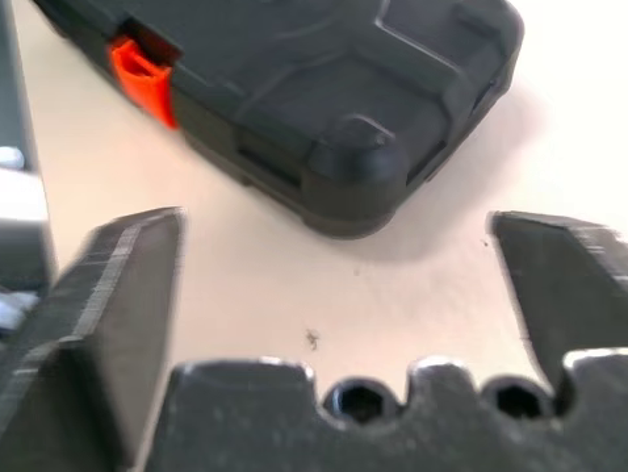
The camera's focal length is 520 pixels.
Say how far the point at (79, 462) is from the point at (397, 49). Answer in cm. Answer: 19.1cm.
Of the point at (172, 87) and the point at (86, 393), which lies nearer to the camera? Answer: The point at (86, 393).
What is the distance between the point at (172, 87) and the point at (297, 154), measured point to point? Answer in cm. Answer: 6.1cm.
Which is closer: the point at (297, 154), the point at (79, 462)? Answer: The point at (79, 462).
